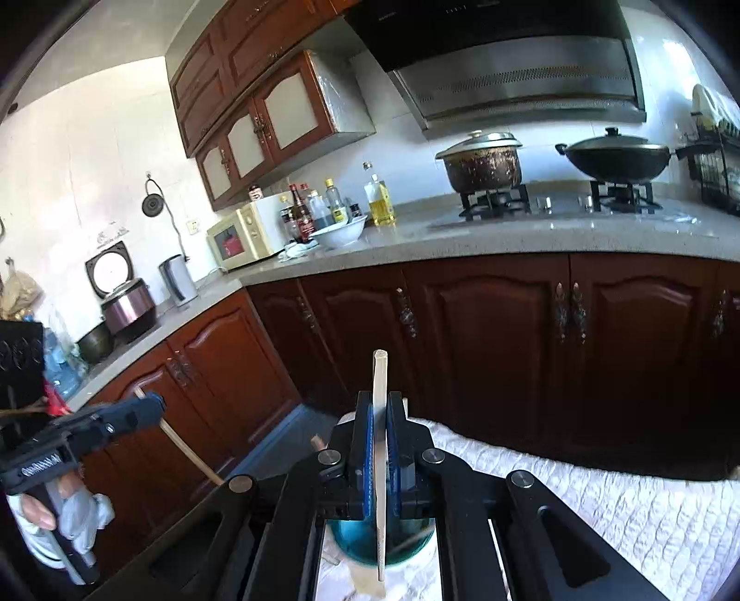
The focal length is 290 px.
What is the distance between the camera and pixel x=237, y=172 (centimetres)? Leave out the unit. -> 117.4
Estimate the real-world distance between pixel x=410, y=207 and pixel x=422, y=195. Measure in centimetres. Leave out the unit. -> 8.1
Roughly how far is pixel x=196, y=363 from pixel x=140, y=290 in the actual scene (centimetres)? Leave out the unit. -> 38.3
